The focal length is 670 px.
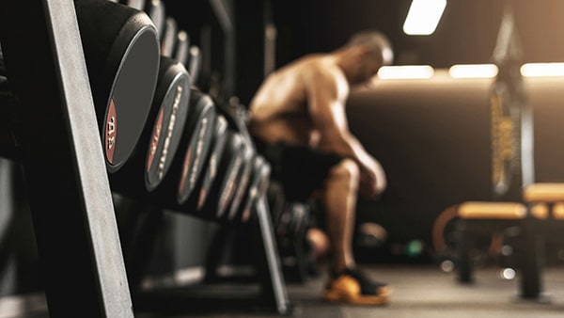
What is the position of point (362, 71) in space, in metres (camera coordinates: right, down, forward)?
(0.42, -0.46, 3.53)

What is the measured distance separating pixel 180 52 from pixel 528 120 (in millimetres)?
2928

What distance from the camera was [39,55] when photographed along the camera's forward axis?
2.10ft

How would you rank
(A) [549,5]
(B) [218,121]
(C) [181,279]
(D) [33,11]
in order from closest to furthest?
(D) [33,11], (B) [218,121], (C) [181,279], (A) [549,5]

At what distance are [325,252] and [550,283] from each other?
268 centimetres

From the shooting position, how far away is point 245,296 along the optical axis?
2787 millimetres

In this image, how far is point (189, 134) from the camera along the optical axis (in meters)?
1.31

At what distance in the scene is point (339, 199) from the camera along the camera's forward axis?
3273mm

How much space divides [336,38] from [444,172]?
2.20 metres

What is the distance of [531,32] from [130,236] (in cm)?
674

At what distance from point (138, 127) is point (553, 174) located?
27.5 feet

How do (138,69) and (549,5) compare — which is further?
(549,5)

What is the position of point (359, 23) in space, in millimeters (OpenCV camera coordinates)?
(923, -1605, 7953)

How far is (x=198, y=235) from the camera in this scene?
500cm

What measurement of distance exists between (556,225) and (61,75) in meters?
3.32

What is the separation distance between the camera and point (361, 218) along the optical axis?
8398mm

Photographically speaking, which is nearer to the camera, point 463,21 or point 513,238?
point 513,238

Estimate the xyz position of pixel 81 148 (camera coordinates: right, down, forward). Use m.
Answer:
(-0.20, -0.01, 0.66)

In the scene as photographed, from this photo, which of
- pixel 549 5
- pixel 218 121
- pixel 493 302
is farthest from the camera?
pixel 549 5

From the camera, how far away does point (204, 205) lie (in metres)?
1.64

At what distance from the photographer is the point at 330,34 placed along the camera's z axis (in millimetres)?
8188

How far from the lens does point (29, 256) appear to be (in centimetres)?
237

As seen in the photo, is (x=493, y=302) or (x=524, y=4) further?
(x=524, y=4)
